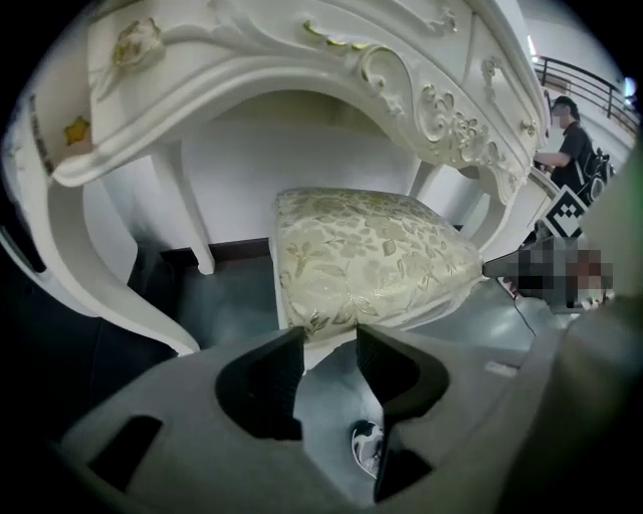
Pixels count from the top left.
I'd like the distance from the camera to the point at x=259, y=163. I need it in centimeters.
about 41.5 cm

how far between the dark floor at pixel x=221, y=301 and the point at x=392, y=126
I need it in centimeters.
about 65.9 cm

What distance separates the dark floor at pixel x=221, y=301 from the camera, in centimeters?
about 49.5 cm

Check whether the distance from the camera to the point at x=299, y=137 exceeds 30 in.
nope

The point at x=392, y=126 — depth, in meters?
about 0.101 m

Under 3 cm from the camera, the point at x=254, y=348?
nope

